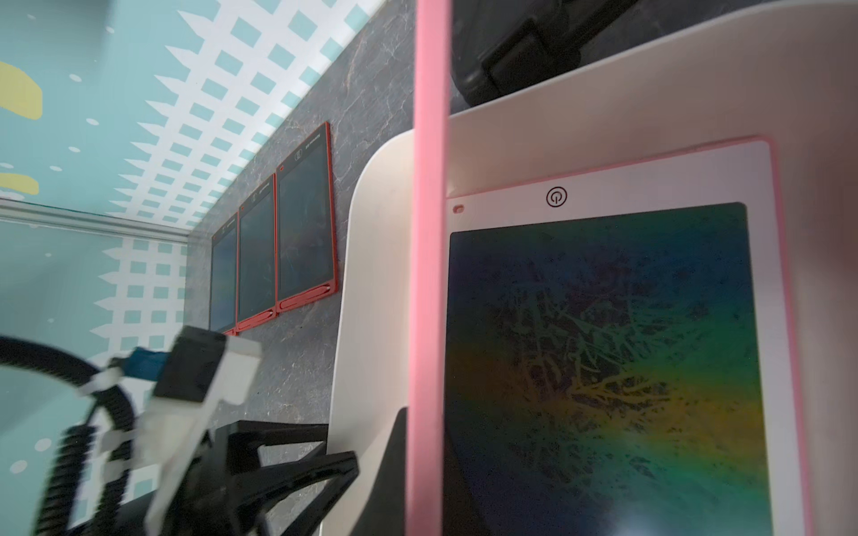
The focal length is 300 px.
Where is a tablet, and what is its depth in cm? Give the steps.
Position in the image: (305, 179)
Edge pixels: (306, 138), (307, 303)
Apparent size = √((307 - 306)² + (303 - 138)²) = 165 px
Physical size ≈ 22.4 cm
Depth = focal length · physical size / apparent size = 300 · 22.4 / 165 = 40.7 cm
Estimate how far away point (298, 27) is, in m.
0.42
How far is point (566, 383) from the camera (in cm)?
16.9
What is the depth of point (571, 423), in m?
0.17
